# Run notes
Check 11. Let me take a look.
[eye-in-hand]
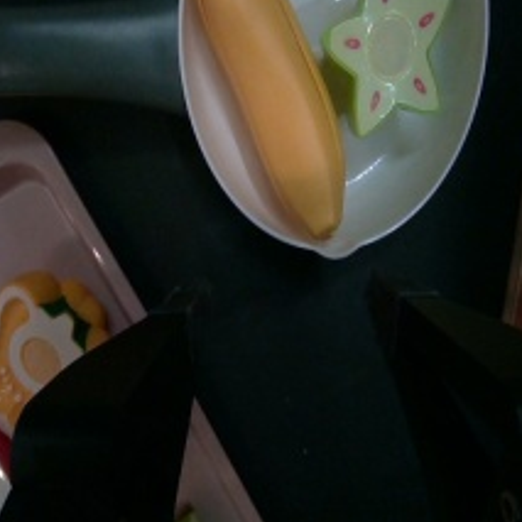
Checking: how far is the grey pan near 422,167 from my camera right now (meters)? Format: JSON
{"answer_m": 0.16}
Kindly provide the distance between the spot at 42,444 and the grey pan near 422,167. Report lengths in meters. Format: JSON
{"answer_m": 0.15}
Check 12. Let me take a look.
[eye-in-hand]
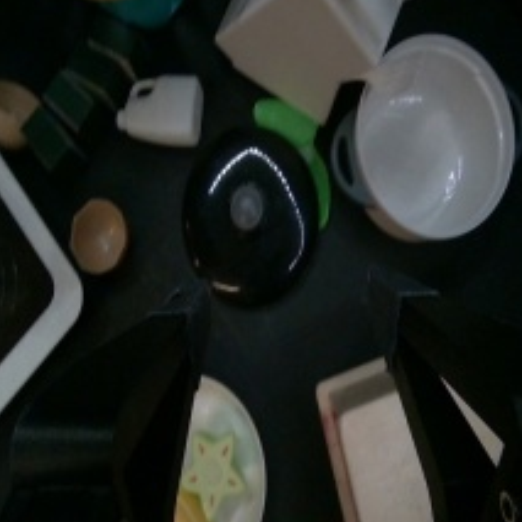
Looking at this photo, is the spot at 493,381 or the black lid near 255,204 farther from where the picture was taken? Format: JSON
{"answer": "black lid near 255,204"}
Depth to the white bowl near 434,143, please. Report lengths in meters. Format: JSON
{"answer_m": 0.33}
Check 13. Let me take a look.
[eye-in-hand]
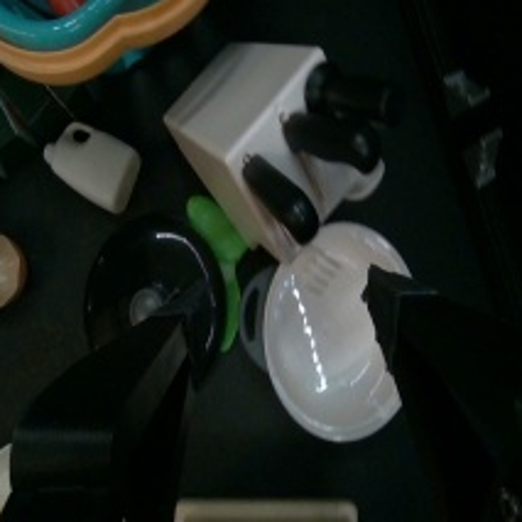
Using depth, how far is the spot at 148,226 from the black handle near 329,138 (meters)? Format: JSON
{"answer_m": 0.19}
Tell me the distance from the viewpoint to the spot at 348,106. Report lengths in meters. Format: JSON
{"answer_m": 0.18}
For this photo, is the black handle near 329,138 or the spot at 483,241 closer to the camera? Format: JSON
{"answer": "black handle near 329,138"}
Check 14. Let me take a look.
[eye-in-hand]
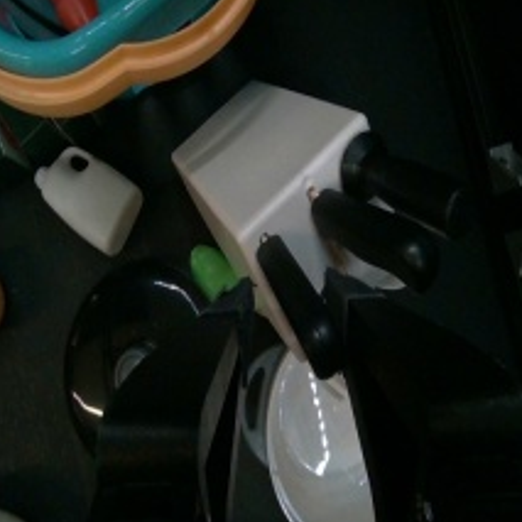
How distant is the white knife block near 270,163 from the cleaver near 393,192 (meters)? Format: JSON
{"answer_m": 0.06}
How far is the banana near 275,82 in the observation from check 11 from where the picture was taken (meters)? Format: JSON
{"answer_m": 0.14}
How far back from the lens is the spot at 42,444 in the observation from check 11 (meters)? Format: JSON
{"answer_m": 0.07}
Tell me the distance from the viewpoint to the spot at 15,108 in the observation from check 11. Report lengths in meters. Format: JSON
{"answer_m": 0.17}
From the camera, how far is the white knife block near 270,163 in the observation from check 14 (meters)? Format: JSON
{"answer_m": 0.18}
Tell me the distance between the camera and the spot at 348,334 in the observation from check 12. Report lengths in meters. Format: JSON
{"answer_m": 0.32}
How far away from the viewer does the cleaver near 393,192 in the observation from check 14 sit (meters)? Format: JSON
{"answer_m": 0.14}
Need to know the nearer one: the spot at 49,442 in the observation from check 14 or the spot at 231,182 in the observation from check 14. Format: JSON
{"answer": "spot at 231,182 in the observation from check 14"}
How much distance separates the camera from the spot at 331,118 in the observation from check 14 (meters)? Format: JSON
{"answer_m": 0.18}
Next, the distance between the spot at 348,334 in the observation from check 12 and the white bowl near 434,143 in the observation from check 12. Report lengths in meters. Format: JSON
{"answer_m": 0.15}
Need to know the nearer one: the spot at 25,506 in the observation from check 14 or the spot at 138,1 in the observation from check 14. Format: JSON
{"answer": "spot at 138,1 in the observation from check 14"}
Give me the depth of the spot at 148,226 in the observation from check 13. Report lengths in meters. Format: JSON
{"answer_m": 0.32}
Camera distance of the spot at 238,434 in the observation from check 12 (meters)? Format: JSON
{"answer_m": 0.30}
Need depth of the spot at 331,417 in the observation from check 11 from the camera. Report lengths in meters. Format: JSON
{"answer_m": 0.21}
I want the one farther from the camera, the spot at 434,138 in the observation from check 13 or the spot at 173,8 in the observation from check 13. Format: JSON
{"answer": "spot at 434,138 in the observation from check 13"}
